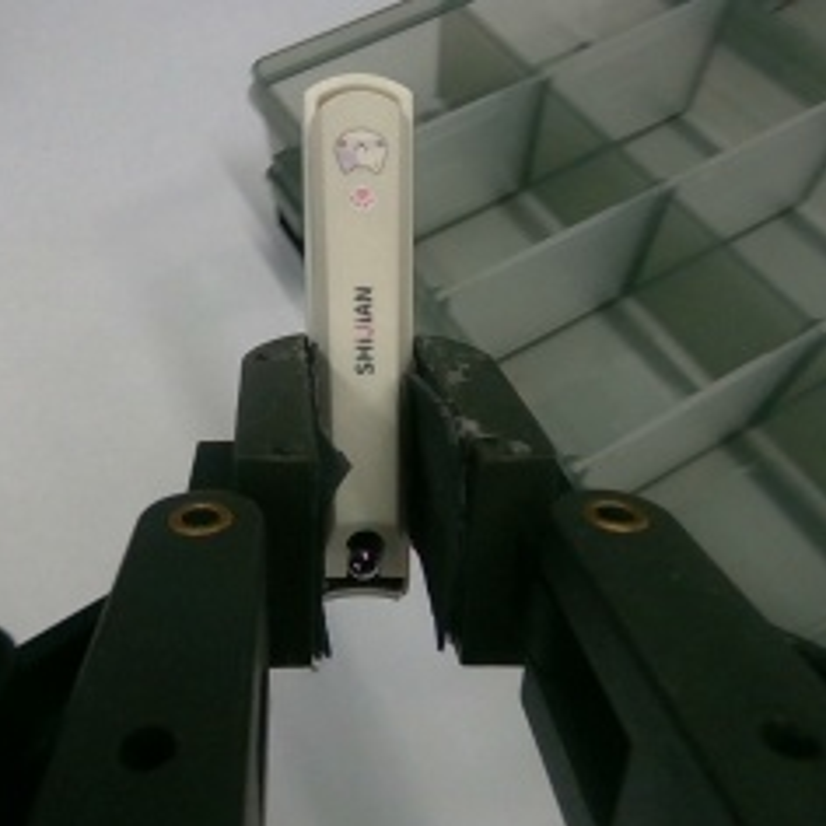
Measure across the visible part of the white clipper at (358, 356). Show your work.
Physical size ≈ 6.4 cm
Opposite edges: (358, 75), (358, 589)
Apparent size = 589 - 75 = 514 px
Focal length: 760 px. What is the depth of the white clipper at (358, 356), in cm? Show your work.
Depth = focal length · physical size / apparent size = 760 · 6.4 / 514 = 9.5 cm
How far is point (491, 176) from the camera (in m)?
0.22
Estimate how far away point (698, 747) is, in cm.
4.6
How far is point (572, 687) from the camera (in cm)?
6.8
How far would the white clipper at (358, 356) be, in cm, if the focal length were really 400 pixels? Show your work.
Depth = focal length · physical size / apparent size = 400 · 6.4 / 514 = 5.0 cm
